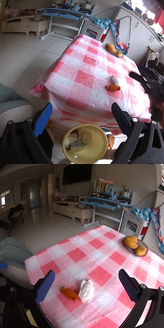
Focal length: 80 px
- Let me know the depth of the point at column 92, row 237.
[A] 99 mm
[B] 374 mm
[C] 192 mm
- B
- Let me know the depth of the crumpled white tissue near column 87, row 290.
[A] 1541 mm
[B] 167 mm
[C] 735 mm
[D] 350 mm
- B
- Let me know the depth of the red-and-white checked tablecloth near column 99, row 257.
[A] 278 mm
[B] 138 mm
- A
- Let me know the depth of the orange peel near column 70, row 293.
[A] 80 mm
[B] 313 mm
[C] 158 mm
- C
